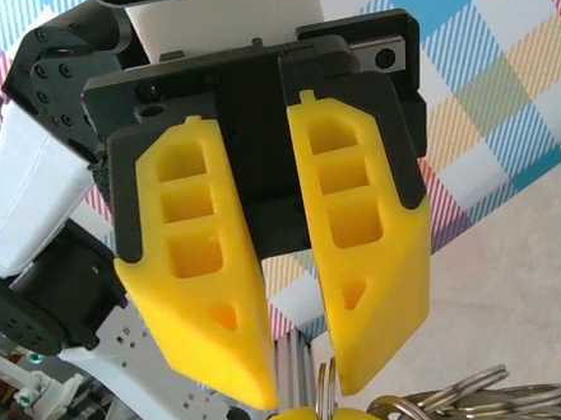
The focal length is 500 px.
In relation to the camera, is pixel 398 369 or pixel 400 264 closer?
pixel 400 264

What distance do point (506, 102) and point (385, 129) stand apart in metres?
0.701

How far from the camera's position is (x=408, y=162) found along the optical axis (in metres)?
0.109

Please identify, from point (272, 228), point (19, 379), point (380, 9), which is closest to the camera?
point (272, 228)

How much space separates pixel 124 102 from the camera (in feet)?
0.461

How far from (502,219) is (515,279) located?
0.423 ft

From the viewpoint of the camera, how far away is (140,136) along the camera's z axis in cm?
12.5

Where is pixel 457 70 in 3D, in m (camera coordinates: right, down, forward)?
(0.251, -0.198, 0.710)

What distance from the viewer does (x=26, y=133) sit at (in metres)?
0.283

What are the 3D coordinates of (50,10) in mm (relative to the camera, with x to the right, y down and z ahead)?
(-296, -257, 688)

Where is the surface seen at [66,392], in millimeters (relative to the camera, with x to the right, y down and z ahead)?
(-581, 499, 1368)

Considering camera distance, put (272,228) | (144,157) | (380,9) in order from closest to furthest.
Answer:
(144,157), (272,228), (380,9)

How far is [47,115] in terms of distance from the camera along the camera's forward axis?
265 millimetres

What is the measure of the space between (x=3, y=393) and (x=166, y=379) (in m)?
3.645

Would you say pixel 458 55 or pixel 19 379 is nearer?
pixel 458 55

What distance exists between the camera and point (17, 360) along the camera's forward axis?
1.417 metres

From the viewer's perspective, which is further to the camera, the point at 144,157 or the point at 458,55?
the point at 458,55

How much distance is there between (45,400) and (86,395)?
0.334ft

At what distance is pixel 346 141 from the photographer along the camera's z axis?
12.0 centimetres

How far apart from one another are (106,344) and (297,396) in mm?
364

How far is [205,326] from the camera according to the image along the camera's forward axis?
0.095 m

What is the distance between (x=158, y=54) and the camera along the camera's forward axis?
0.523 ft

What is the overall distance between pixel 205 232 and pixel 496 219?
0.676m
